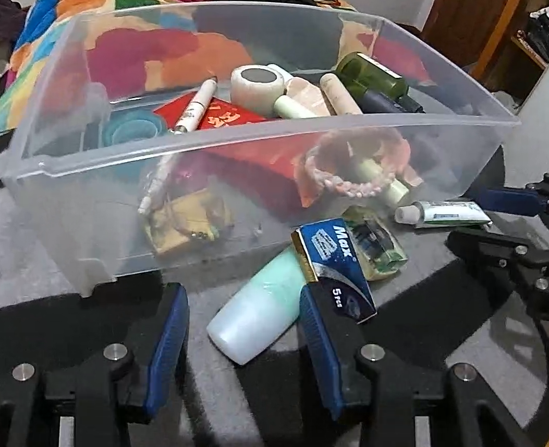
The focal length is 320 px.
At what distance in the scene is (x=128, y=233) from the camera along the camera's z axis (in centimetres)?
10.6

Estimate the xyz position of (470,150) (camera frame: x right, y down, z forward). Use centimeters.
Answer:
(11.2, -4.0, 15.4)

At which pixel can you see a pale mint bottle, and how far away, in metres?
[256, 312], 0.118 metres

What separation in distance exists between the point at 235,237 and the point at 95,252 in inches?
2.30

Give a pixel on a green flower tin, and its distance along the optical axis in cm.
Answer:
[376,242], 14.7 cm

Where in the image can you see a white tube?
[443,214]

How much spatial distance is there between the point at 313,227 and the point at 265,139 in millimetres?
51

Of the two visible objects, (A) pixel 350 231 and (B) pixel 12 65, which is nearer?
(A) pixel 350 231

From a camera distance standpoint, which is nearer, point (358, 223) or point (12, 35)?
point (358, 223)

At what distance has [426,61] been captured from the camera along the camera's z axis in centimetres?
20.7

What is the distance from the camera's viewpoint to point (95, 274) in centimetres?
11.7

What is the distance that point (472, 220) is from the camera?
0.180 metres

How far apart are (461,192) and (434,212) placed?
53mm

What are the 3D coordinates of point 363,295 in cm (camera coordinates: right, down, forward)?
(3.8, 3.0, 12.9)

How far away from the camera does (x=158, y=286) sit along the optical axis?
0.131m

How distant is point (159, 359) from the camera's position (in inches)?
2.96

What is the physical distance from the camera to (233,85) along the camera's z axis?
20.3cm

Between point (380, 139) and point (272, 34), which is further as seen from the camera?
point (272, 34)

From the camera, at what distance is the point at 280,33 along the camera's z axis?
21.6 centimetres

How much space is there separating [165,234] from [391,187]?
107 millimetres

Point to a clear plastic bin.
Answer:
(78,166)
